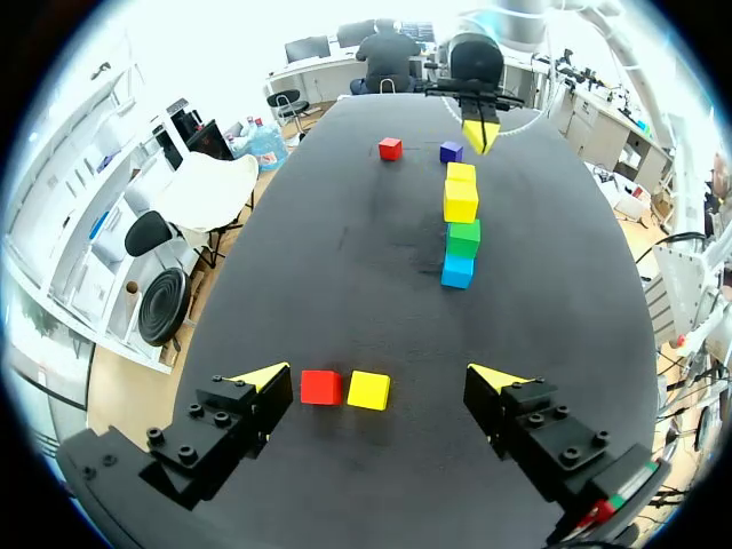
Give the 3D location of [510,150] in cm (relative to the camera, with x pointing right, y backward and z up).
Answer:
(27.6, -38.9, 26.8)

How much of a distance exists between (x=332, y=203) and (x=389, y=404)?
0.940 feet

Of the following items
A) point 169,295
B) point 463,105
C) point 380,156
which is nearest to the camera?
point 463,105

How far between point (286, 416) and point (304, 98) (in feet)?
12.145

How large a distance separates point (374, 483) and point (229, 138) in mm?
2210

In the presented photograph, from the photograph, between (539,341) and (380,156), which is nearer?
(539,341)

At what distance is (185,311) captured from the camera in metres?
0.646

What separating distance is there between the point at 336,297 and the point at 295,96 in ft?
6.975

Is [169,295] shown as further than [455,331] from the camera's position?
Yes

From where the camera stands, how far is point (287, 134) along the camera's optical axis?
2.205 metres

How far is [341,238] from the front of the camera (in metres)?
0.312

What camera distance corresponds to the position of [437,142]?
41.3 cm

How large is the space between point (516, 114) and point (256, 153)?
6.324ft

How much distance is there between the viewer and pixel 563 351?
20.2 cm

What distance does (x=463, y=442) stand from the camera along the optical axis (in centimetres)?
17.8

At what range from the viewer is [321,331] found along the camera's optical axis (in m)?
0.252

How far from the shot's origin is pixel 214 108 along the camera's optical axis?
53.12 inches

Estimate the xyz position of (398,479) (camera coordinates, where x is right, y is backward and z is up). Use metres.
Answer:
(0.020, -0.166, -0.186)

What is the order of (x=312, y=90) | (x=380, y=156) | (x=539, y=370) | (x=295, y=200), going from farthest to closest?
(x=312, y=90) → (x=380, y=156) → (x=295, y=200) → (x=539, y=370)

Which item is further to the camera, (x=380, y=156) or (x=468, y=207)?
(x=380, y=156)

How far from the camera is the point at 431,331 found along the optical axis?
0.782 feet

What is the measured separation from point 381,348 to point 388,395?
0.158 ft

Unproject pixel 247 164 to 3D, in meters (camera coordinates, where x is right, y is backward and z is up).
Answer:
(-0.709, -1.070, 0.633)
